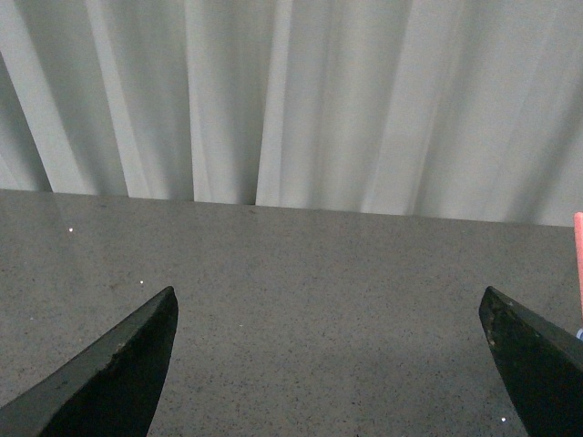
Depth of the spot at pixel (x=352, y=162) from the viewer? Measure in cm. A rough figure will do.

66

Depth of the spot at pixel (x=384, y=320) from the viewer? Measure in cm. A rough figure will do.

46

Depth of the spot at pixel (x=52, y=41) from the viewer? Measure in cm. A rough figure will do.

57

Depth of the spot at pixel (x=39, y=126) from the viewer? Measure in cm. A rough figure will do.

64

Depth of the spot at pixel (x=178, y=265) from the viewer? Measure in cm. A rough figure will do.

54

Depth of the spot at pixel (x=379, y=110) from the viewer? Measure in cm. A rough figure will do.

60

